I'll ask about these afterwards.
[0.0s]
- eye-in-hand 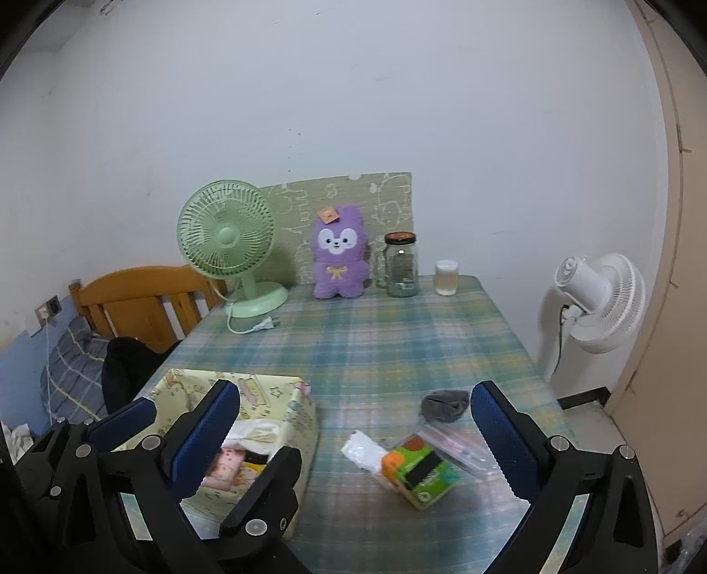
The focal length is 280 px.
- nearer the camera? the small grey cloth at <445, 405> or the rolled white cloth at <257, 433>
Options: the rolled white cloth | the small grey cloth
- the rolled white cloth
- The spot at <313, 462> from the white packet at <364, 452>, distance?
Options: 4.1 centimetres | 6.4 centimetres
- 6.4 centimetres
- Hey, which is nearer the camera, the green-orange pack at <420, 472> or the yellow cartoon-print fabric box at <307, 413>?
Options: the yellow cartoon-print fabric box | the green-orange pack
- the green-orange pack
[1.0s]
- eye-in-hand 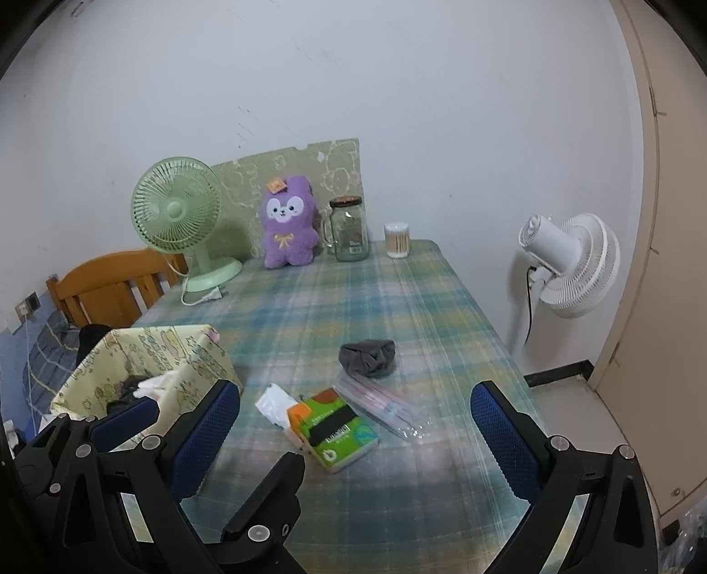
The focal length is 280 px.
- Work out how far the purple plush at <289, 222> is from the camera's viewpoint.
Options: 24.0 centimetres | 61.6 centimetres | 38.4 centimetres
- 61.6 centimetres
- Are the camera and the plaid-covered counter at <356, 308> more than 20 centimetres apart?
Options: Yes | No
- Yes
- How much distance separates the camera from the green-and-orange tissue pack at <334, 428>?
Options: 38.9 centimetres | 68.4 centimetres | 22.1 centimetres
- 22.1 centimetres
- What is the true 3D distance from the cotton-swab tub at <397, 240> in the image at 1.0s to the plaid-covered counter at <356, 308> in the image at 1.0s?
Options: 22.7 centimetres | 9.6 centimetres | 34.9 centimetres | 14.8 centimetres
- 22.7 centimetres
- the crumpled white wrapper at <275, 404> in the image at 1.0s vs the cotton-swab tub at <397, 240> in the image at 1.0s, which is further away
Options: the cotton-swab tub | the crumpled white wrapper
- the cotton-swab tub
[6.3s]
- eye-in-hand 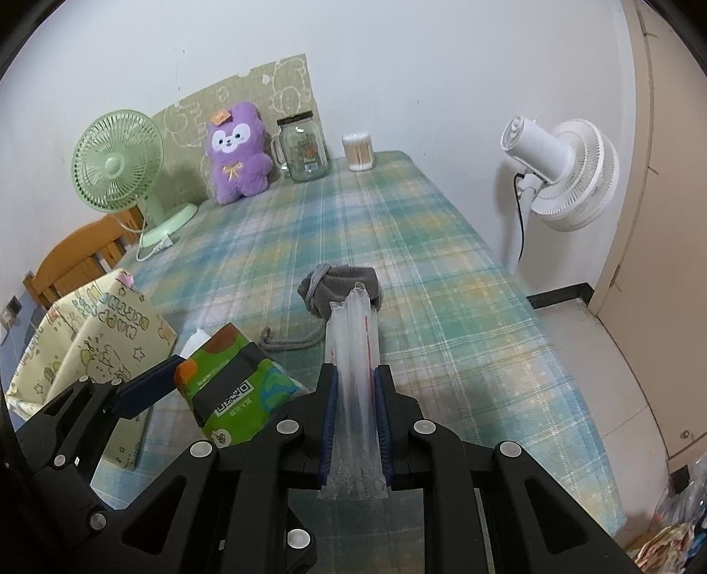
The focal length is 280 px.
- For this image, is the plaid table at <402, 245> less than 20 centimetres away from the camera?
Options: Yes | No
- No
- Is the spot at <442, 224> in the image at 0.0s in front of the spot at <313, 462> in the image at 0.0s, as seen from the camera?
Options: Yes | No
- No
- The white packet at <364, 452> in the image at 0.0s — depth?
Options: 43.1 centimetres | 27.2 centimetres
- 27.2 centimetres
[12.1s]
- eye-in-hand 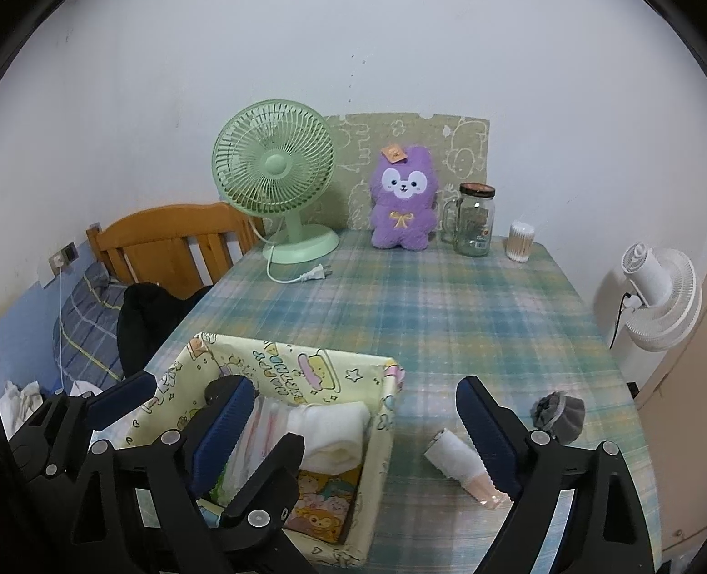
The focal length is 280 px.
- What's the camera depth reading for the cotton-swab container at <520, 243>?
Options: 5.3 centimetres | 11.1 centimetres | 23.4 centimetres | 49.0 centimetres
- 49.0 centimetres
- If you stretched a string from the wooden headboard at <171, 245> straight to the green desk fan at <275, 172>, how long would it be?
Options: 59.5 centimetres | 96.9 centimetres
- 59.5 centimetres
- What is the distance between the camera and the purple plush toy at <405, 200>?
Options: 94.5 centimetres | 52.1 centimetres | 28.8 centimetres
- 52.1 centimetres
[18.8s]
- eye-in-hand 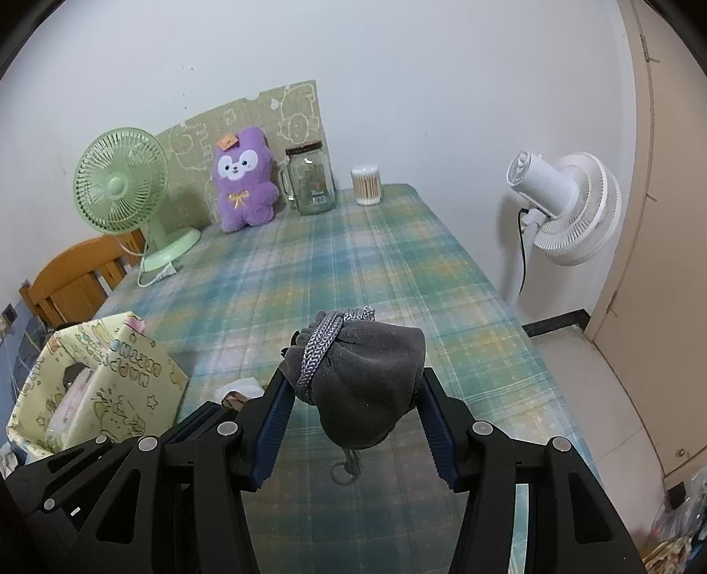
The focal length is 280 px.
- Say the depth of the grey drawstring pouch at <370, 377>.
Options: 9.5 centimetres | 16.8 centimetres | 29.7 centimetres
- 9.5 centimetres
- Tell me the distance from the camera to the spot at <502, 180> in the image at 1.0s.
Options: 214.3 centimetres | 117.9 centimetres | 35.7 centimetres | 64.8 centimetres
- 64.8 centimetres
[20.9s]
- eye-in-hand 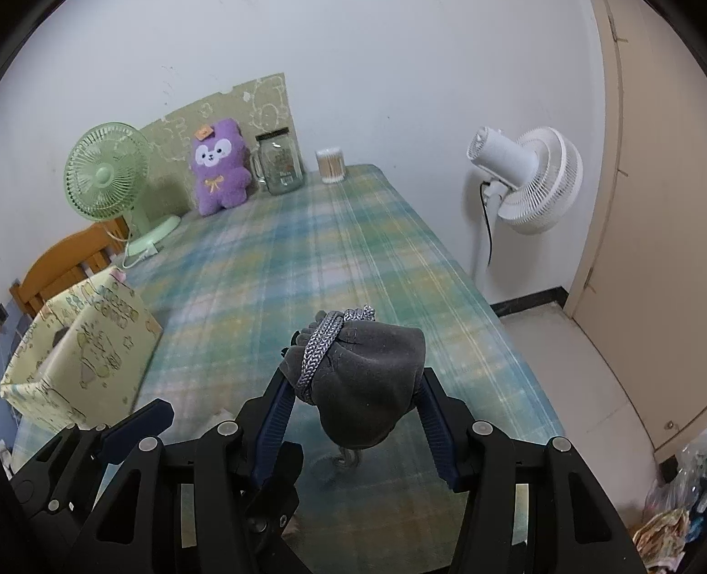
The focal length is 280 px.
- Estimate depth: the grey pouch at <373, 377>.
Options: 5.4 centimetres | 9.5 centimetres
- 9.5 centimetres
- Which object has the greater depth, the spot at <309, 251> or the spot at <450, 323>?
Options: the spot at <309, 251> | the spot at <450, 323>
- the spot at <309, 251>
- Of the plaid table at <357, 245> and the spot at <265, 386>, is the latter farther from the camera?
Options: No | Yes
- No
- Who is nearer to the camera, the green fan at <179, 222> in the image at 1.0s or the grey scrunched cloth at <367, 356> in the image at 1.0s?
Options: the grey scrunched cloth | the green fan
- the grey scrunched cloth
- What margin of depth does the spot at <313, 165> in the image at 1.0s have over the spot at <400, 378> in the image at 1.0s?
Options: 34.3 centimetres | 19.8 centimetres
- 34.3 centimetres
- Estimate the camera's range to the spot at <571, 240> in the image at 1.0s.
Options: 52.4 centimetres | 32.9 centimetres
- 52.4 centimetres
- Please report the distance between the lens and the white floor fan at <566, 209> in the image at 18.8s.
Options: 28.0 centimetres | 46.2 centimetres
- 46.2 centimetres
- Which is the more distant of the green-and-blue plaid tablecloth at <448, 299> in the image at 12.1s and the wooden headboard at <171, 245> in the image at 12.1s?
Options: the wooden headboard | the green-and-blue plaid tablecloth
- the wooden headboard
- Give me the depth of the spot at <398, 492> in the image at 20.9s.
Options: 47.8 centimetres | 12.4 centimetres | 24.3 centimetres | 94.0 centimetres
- 12.4 centimetres
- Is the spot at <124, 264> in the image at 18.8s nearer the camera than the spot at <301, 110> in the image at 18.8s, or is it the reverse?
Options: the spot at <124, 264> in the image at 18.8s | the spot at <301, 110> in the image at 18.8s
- the spot at <301, 110> in the image at 18.8s
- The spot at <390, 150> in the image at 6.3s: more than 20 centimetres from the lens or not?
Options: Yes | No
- Yes
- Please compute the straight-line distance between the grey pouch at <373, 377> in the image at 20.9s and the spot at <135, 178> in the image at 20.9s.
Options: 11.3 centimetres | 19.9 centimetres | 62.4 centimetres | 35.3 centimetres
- 62.4 centimetres
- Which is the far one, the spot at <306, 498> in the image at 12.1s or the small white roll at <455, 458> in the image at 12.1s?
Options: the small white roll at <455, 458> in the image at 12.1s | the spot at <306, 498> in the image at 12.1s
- the small white roll at <455, 458> in the image at 12.1s
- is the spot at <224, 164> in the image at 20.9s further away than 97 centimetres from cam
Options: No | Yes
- No
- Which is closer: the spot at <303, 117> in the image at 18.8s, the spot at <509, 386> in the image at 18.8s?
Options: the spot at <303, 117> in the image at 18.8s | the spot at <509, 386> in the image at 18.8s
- the spot at <509, 386> in the image at 18.8s
